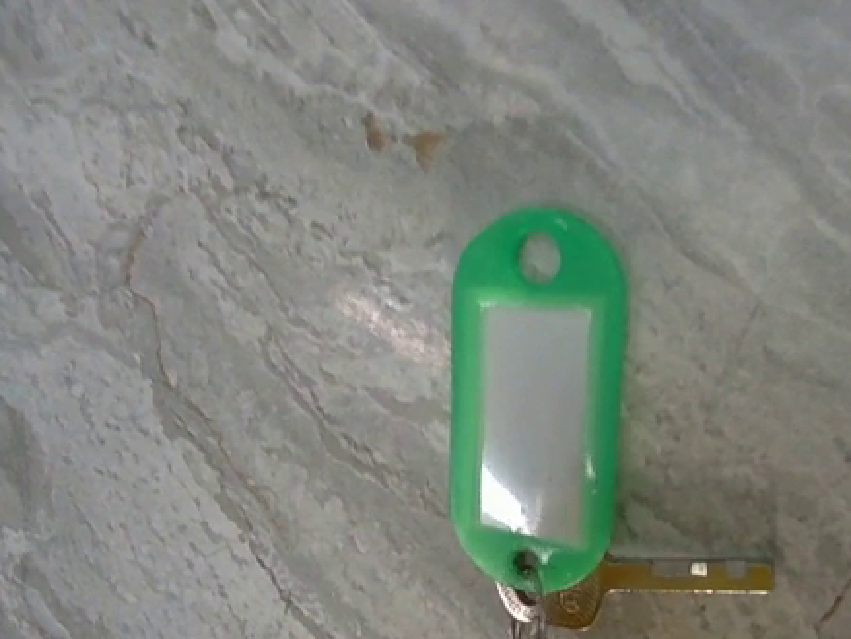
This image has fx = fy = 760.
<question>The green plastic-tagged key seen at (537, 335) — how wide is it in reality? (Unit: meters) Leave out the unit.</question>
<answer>0.022</answer>
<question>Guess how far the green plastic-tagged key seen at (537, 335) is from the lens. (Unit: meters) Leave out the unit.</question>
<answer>0.094</answer>
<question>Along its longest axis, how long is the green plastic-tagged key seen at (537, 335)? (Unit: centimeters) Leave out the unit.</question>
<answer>4.9</answer>
